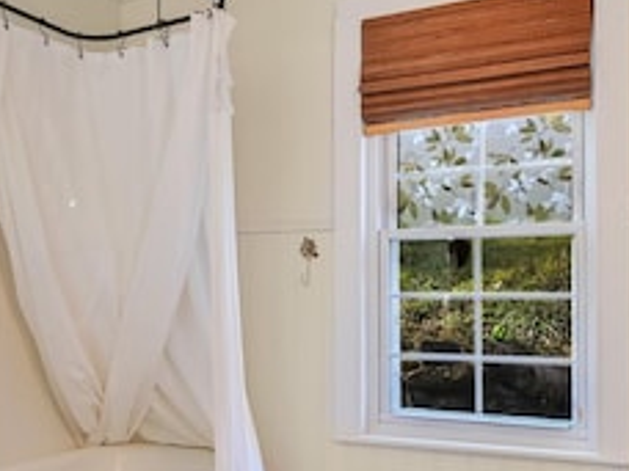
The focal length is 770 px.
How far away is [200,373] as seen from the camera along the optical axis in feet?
9.02

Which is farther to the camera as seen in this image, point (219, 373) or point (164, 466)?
point (164, 466)

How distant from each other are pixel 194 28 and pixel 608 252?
4.89 ft

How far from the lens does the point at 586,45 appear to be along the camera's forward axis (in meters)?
2.48

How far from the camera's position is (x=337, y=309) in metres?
2.76

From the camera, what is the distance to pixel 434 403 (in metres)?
2.71

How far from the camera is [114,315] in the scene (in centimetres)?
278

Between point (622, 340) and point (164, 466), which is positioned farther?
point (164, 466)

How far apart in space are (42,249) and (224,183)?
2.29 feet

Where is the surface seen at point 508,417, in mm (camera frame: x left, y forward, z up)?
(-633, 2587, -613)

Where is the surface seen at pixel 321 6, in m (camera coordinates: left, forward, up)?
(-0.01, 2.89, 0.83)

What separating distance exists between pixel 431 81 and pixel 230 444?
1.37m

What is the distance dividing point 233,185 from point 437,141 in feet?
2.41

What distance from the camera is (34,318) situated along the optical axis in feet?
8.68

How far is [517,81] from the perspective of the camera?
254 centimetres

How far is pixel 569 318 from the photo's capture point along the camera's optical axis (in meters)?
2.55

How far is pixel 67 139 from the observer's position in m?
2.74

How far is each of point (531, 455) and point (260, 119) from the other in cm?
153

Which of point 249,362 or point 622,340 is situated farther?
point 249,362

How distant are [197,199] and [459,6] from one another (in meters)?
1.07

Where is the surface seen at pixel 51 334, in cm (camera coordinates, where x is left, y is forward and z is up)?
(96, 267, -36)
